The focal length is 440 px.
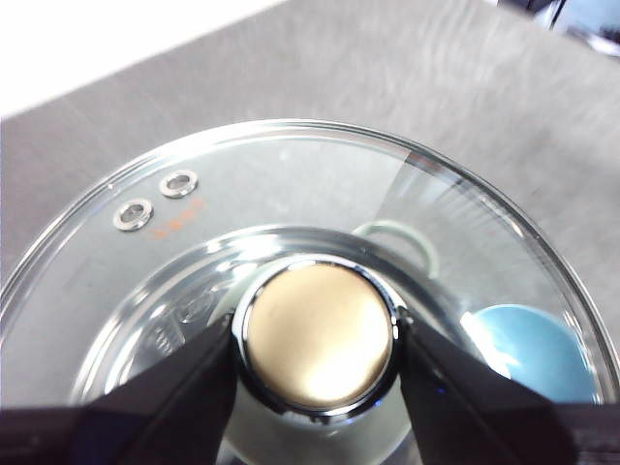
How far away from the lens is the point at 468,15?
78.1 cm

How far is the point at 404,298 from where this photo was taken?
0.195 metres

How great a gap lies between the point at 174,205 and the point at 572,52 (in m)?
0.772

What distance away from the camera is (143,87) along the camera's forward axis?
2.033ft

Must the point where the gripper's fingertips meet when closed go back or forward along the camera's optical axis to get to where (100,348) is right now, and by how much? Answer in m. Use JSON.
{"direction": "forward", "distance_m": 0.035}

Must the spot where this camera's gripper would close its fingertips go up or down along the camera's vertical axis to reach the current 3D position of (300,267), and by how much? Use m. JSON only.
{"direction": "up", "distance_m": 0.018}

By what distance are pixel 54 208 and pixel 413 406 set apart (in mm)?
498

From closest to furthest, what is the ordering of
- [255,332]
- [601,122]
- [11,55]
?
1. [255,332]
2. [11,55]
3. [601,122]

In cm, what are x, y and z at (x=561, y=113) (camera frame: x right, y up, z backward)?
(34.8, 17.0, -63.0)

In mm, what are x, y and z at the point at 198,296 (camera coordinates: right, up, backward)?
(-49, -26, -180)

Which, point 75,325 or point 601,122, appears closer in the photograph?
point 75,325

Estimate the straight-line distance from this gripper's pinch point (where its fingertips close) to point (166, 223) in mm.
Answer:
92

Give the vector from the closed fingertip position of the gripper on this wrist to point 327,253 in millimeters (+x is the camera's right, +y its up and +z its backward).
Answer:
(5, 18, -65)

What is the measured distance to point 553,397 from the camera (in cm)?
29.4

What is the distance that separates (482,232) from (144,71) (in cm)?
59.8

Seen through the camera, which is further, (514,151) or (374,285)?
(514,151)

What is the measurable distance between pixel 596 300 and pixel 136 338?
45.5 centimetres

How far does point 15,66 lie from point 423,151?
1.810ft

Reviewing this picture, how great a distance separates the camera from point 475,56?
27.82 inches

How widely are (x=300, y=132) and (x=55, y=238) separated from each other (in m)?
0.111

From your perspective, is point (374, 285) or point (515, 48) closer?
point (374, 285)

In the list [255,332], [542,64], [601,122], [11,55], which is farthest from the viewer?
[542,64]

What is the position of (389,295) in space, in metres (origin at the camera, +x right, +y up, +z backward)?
(0.019, -0.016, -0.114)

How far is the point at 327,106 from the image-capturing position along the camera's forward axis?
62.0 cm

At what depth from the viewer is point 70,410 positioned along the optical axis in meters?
0.058

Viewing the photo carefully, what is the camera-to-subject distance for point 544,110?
631 millimetres

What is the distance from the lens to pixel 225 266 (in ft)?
0.616
